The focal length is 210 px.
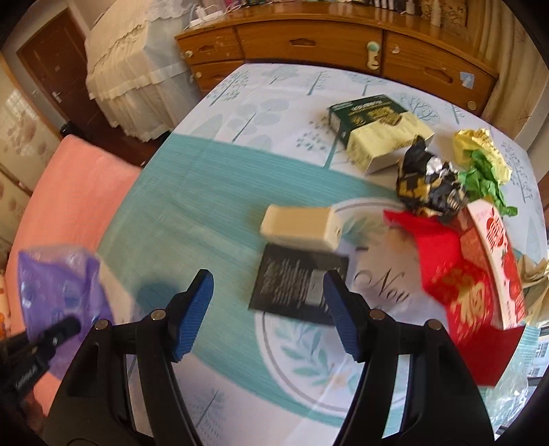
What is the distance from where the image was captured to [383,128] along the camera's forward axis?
0.183m

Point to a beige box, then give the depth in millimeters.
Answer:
(302,226), 148 millimeters

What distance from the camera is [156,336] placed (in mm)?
61

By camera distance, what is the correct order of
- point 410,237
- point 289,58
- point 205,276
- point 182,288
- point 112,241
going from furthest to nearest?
point 289,58, point 112,241, point 182,288, point 410,237, point 205,276

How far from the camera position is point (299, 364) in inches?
5.45

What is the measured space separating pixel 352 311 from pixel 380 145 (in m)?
0.164

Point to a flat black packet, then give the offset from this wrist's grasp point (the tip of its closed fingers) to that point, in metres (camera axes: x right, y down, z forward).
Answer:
[295, 288], offset (0.020, 0.021, 0.030)

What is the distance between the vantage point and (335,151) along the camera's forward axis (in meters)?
0.222

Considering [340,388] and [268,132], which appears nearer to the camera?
[340,388]

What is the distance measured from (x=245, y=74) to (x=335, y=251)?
1.226ft

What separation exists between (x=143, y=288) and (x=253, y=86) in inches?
13.78

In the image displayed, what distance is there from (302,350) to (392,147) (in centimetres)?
20.0

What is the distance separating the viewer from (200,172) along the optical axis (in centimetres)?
25.0

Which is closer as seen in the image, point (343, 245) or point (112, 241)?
point (343, 245)

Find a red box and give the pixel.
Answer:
[474,292]

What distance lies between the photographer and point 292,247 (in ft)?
0.567

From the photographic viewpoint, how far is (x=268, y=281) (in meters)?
0.166

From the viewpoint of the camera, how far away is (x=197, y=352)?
0.515 feet

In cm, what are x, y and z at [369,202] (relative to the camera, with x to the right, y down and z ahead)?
(9.7, -1.3, 18.7)

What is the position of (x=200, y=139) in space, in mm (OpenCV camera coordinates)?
(-98, -109, 282)

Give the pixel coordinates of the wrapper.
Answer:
(58,281)
